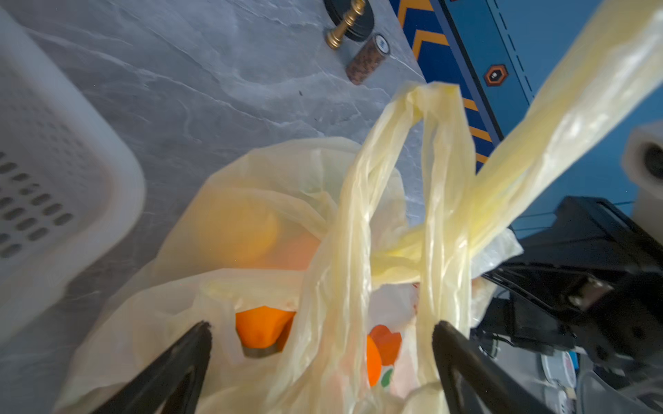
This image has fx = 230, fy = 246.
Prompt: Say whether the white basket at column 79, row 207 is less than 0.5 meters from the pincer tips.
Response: yes

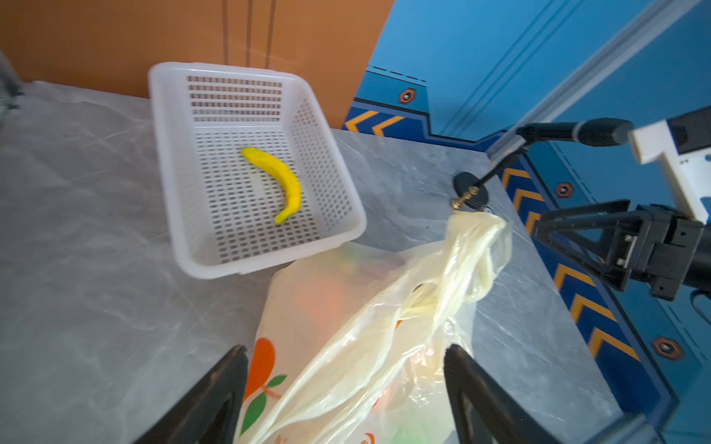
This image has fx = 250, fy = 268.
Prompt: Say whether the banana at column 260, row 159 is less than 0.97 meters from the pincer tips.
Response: yes

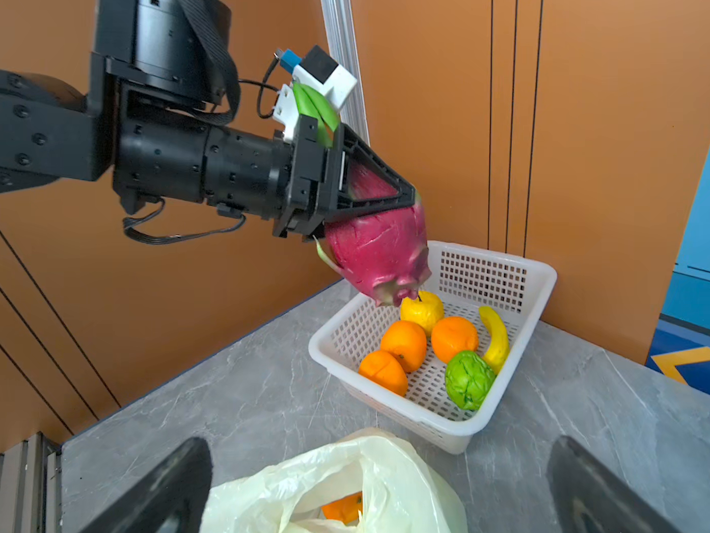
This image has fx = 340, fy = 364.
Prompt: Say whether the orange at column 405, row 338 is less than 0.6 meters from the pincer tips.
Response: yes

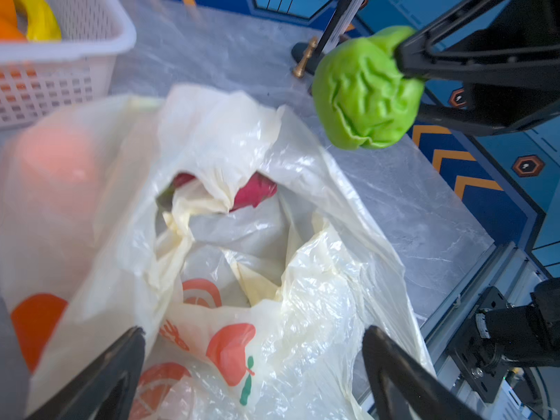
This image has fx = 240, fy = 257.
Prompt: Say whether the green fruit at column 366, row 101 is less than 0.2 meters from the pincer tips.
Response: yes

